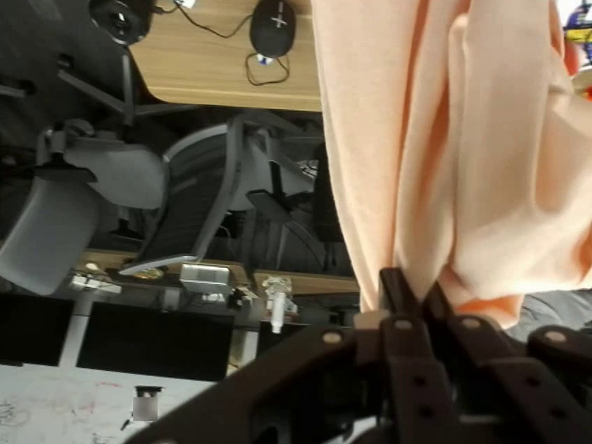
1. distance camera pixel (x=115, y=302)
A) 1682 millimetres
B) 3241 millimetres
B
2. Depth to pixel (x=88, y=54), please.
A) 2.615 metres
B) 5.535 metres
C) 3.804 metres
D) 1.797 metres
A
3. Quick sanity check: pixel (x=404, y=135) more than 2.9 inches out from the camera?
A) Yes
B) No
A
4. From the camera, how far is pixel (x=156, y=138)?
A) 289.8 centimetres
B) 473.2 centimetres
A
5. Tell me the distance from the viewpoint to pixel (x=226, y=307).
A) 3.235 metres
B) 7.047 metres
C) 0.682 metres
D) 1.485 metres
A
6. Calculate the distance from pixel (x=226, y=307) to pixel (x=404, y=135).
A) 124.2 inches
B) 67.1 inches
A
